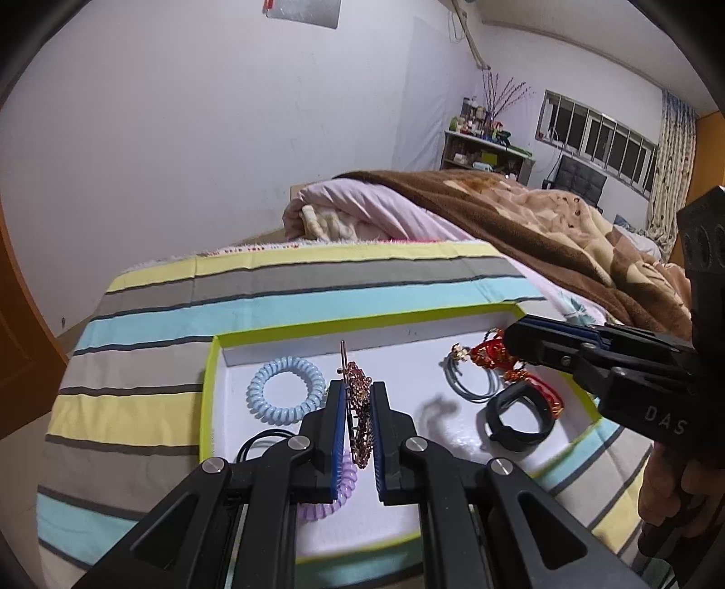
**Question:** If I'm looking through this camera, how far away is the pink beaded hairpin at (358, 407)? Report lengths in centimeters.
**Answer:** ~11.6 cm

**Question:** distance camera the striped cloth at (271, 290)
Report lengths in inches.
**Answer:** ~10.9 in

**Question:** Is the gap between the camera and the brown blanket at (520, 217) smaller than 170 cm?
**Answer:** Yes

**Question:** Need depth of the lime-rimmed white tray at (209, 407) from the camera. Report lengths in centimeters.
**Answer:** ~14.4 cm

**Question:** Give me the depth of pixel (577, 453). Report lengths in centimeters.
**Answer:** ~16.2 cm

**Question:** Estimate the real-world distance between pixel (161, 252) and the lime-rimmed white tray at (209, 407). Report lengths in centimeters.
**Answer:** ~112.4 cm

